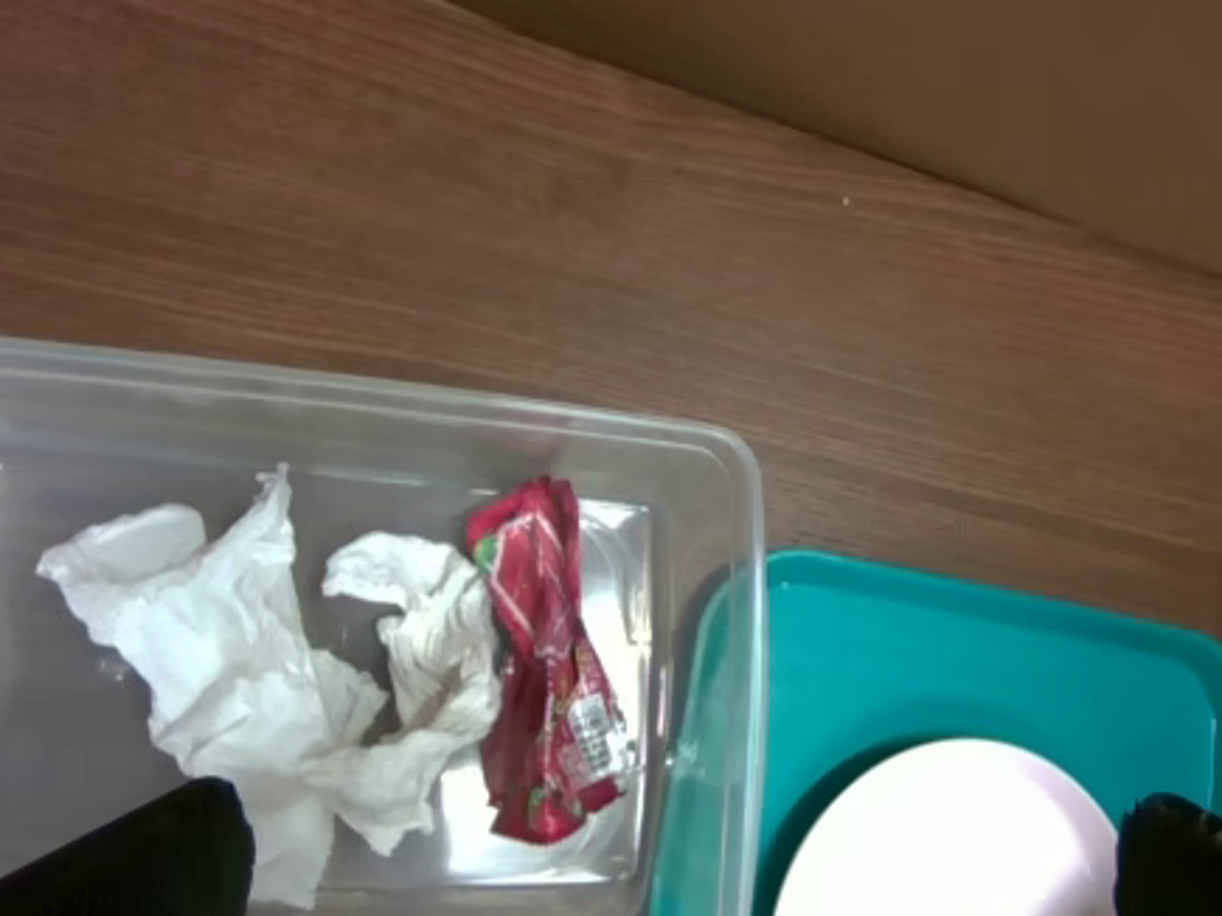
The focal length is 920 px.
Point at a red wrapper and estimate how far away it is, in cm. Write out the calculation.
Pixel: (540, 661)
Endpoints: (531, 480), (563, 838)
Size in the image = sqrt((563 - 531)**2 + (838 - 480)**2) = 359 px
Real size ~ 13.5 cm
Distance from the camera = focal length * real size / size in the image = 920 * 13.5 / 359 = 34.6 cm
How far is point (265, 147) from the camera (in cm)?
39.0
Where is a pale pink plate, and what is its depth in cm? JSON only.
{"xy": [939, 886], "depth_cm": 41.4}
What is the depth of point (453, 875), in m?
0.358
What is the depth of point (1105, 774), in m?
0.454
